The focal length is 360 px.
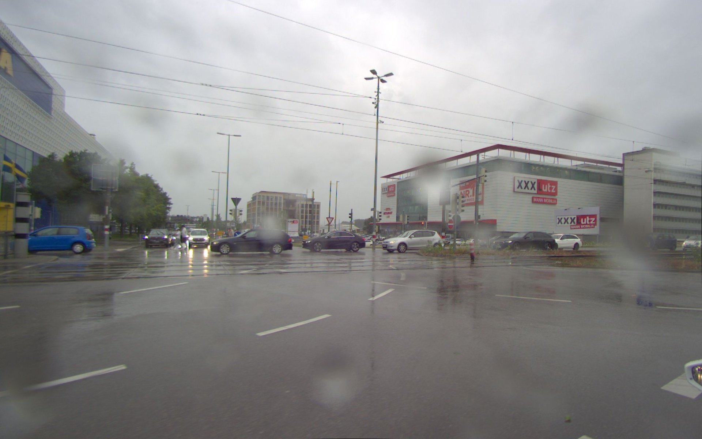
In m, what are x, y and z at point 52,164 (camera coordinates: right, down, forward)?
(-36.77, -6.71, 43.97)

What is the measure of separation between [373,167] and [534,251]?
13718 millimetres

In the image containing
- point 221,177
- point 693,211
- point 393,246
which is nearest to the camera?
point 693,211

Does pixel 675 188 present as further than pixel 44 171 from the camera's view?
No

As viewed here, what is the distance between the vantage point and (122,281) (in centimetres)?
834

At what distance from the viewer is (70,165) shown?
1636 inches

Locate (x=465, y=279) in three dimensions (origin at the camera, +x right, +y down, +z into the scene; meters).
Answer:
(5.24, 2.57, 16.92)

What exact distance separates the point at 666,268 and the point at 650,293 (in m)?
1.06

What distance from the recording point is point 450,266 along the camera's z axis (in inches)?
847

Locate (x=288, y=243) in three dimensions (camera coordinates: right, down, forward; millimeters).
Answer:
(-3724, 1146, 20477)

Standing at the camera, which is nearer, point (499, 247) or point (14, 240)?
point (14, 240)

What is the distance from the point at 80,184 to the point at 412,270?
4574cm

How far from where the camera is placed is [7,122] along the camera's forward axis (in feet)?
195

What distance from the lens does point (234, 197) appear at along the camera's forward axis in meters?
30.2

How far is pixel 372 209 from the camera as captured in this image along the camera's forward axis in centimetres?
3029

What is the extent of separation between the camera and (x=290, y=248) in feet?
67.6

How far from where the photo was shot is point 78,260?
63.9ft

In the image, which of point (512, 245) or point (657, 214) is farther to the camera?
point (512, 245)

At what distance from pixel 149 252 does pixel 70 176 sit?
20649mm

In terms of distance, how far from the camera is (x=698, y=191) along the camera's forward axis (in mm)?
13219

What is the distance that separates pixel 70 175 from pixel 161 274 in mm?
44738

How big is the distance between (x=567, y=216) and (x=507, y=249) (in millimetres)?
47828

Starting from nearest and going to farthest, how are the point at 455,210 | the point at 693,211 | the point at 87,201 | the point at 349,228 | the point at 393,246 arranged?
1. the point at 693,211
2. the point at 455,210
3. the point at 393,246
4. the point at 349,228
5. the point at 87,201
